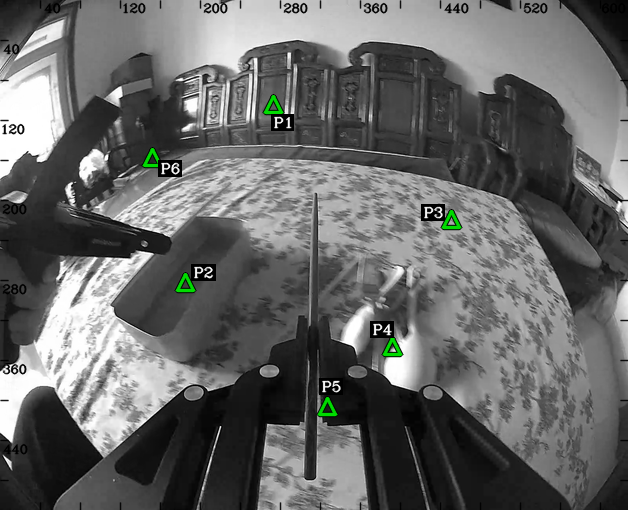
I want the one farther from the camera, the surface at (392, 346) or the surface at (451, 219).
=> surface at (451, 219)
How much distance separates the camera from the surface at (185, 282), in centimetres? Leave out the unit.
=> 31.7
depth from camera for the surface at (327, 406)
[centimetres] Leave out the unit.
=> 6.8
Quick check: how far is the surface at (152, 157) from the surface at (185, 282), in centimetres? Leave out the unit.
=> 172.0
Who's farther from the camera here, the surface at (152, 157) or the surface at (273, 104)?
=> surface at (152, 157)
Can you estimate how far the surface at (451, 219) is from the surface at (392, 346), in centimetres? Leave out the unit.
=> 32.7
